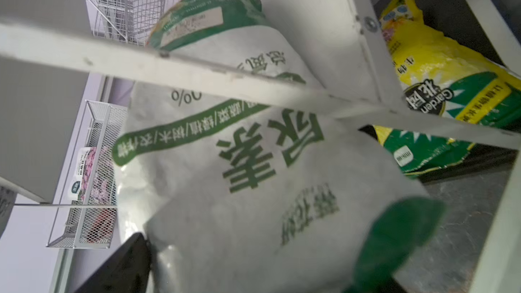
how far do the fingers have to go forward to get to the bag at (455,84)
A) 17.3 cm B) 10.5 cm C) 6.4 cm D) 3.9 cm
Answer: B
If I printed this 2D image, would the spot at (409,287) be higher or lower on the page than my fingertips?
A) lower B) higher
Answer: A
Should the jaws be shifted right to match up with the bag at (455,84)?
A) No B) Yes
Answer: B
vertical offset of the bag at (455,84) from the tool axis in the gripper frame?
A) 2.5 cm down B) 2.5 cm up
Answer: B
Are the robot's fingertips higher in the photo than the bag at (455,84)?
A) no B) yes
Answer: A
